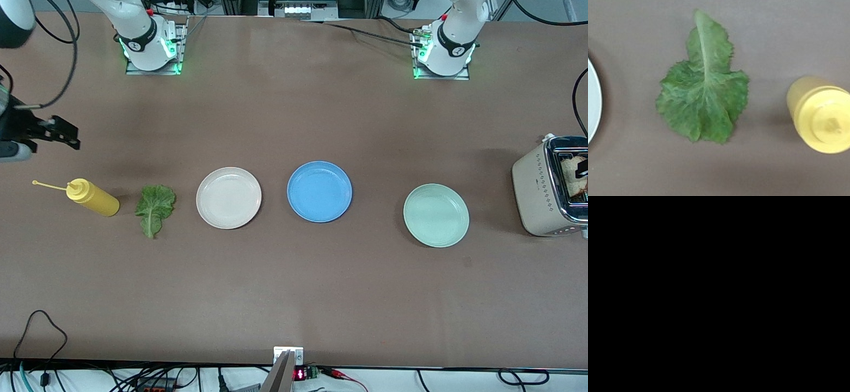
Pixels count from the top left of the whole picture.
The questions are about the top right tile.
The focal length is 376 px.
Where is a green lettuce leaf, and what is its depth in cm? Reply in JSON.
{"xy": [703, 92], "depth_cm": 49.5}
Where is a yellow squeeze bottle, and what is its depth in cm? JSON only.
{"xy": [826, 118], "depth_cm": 34.3}
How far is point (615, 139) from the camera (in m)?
0.529
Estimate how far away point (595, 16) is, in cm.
50.1
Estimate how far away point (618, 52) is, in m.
0.509
